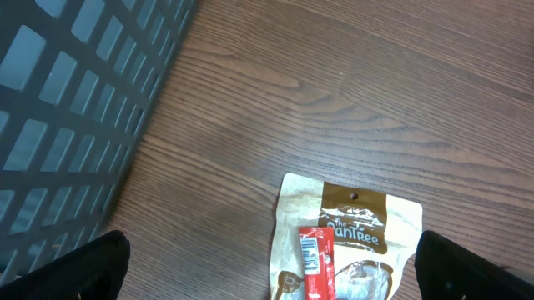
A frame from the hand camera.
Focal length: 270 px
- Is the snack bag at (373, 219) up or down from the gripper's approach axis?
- Shift down.
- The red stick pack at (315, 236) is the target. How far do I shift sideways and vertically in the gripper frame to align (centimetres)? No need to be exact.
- Move 5 cm right and 12 cm down.
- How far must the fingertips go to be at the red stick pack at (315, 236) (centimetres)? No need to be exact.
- 18 cm from the fingertips.
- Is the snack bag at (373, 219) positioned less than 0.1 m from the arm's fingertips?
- no
